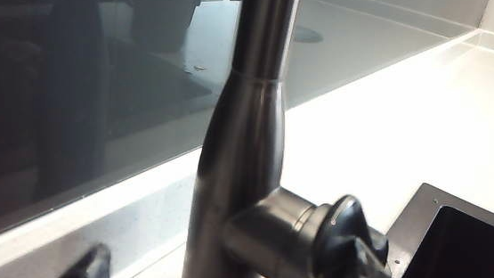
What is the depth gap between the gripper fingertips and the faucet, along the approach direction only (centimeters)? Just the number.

6.1

